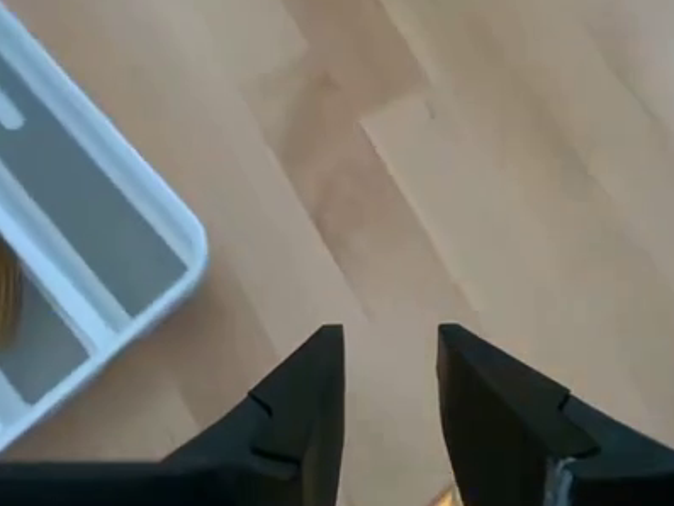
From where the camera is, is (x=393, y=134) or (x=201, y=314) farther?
(x=393, y=134)

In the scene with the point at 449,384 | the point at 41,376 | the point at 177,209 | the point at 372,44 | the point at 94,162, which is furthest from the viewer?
the point at 372,44

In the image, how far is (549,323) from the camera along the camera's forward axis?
0.270 metres

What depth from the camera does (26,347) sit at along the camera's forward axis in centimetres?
25.9

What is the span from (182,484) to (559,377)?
259 millimetres

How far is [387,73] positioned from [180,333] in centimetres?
17.7

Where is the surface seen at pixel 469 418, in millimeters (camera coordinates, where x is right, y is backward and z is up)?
(21, -87, -26)

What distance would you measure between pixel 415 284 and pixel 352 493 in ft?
0.333

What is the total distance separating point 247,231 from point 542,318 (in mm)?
153

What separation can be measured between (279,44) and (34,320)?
0.192m

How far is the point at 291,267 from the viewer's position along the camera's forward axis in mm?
278

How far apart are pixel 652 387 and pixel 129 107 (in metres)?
0.301

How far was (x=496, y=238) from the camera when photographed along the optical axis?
28.2 centimetres

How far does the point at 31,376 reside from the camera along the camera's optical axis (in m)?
0.256

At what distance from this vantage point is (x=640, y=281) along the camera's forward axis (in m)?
0.276

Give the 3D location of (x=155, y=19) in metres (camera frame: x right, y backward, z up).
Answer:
(-0.103, -0.319, 0.133)

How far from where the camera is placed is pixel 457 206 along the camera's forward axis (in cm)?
28.7

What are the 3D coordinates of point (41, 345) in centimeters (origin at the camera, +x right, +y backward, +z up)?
(-13.8, -26.0, -4.3)

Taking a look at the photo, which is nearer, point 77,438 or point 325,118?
point 77,438

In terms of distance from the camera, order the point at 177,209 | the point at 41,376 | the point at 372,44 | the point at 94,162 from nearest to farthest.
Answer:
the point at 177,209, the point at 41,376, the point at 94,162, the point at 372,44

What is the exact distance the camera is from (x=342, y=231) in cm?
28.3

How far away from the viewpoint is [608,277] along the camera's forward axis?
0.907ft

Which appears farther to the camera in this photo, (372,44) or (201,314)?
(372,44)
